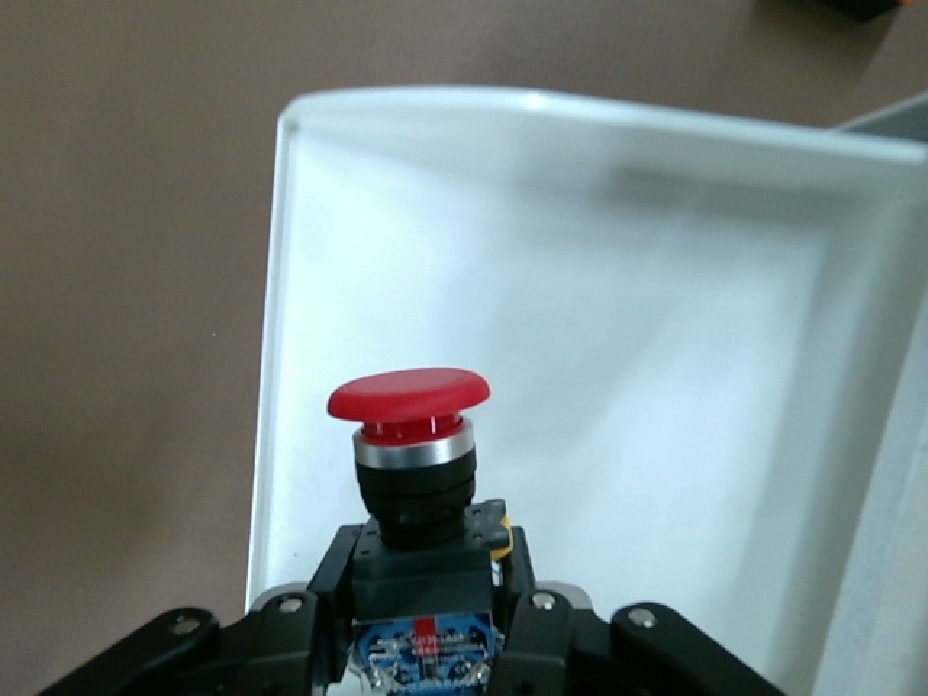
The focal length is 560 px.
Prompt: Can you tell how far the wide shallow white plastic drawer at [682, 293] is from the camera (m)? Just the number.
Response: 0.247

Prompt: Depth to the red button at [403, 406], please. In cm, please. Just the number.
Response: 12.8

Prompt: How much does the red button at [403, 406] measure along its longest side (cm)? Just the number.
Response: 3.7

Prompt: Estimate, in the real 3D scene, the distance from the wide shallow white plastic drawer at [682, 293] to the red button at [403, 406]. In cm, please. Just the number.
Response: 16.5

